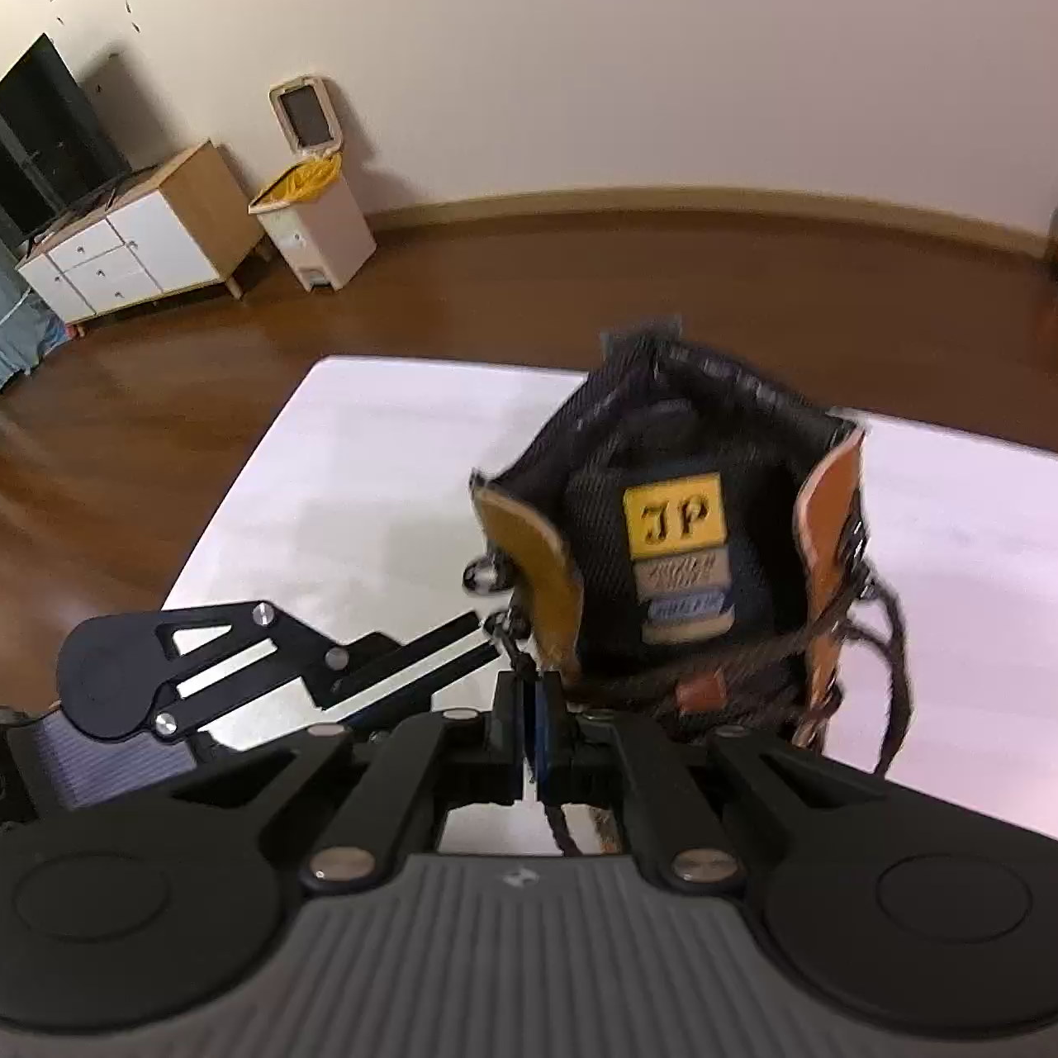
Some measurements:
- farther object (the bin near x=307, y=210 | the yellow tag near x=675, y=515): The bin.
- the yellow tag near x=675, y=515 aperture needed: 3 cm.
